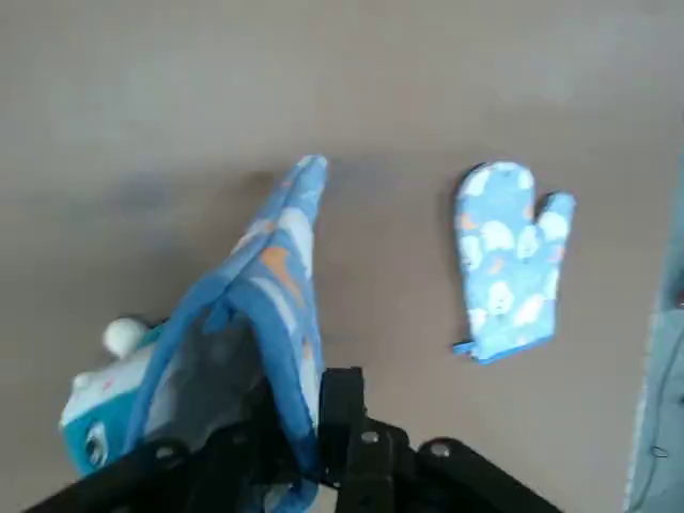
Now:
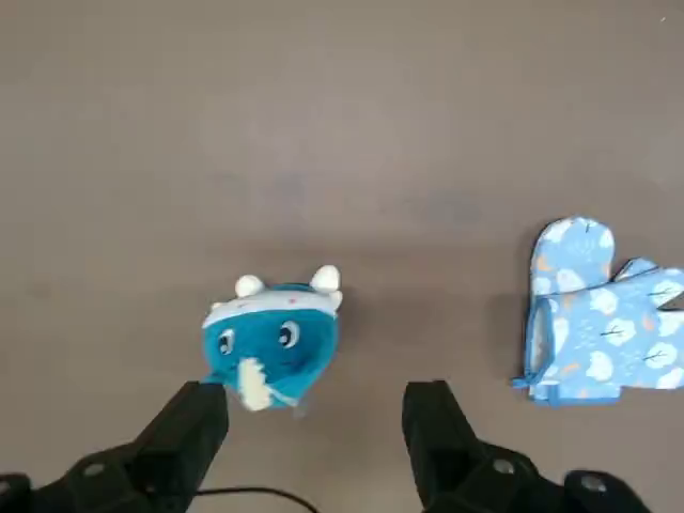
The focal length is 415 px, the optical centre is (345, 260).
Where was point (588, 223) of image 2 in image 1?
[507, 167]
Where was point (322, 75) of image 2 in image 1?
[149, 21]
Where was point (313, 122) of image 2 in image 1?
[154, 93]
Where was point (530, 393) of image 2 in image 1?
[473, 355]
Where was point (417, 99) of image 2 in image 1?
[290, 43]
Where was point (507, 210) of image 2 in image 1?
[420, 166]
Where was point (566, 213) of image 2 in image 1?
[483, 158]
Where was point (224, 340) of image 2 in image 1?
[94, 444]
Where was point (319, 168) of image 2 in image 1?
[178, 155]
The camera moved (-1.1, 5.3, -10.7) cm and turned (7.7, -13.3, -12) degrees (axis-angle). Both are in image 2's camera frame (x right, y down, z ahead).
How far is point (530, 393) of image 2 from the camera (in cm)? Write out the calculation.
In image 1: (473, 355)
Lens distortion: small
With the camera's turn undone = (473, 355) rotated by (-7.7, 13.3, 12) degrees = (564, 469)
Shift in y = 469 − 393 = 76 px
Pixels from centre = 469 − 260 = 209 px
Depth = (focal length × move down − pixels from centre × move ahead) ÷ shift = (415 × 5.3 − 209 × (-10.7)) ÷ 76 = (2199.5 − (-2236.3)) ÷ 76 = 4435.8 ÷ 76 = 58.4 cm
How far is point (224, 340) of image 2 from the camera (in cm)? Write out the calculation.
In image 1: (94, 444)
Lens distortion: small
With the camera's turn undone = (94, 444) rotated by (-7.7, 13.3, 12) degrees = (165, 444)
Shift in y = 444 − 340 = 104 px
Pixels from centre = 444 − 260 = 184 px
Depth = (focal length × move down − pixels from centre × move ahead) ÷ shift = (415 × 5.3 − 184 × (-10.7)) ÷ 104 = (2199.5 − (-1968.8)) ÷ 104 = 4168.3 ÷ 104 = 40.1 cm
